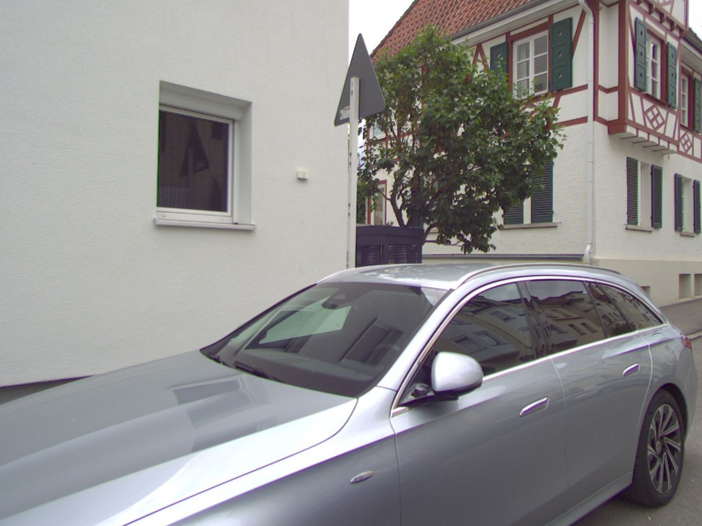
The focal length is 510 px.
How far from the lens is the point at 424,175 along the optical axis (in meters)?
7.90

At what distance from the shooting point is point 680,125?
14131mm

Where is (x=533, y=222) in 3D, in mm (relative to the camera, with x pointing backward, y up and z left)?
(-12225, 956, -4458)

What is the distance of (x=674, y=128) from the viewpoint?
42.0ft

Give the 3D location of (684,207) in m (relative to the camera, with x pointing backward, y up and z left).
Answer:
(-14.08, 1.51, -9.43)

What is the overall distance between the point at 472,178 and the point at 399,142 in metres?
1.59

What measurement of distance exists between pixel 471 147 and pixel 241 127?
4.27 metres

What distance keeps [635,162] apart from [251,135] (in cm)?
1055

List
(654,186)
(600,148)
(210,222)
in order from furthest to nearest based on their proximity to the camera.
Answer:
(654,186) > (600,148) > (210,222)

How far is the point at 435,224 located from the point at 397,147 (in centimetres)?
139

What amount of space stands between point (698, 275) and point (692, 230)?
1.67 meters

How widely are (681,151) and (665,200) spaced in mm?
1897

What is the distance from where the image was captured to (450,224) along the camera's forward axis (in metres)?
8.37

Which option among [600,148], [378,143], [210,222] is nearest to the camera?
[210,222]

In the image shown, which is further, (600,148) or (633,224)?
(633,224)

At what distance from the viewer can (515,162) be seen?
24.3 ft

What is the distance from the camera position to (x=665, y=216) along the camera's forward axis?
43.9ft

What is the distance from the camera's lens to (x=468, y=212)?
7850 millimetres

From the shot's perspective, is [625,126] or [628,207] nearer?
[625,126]

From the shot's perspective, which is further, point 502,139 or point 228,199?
point 502,139

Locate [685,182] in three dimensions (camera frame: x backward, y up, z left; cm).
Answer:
(-1419, 223, -956)

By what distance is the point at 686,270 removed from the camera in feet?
46.1

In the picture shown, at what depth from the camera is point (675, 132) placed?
12.9 m
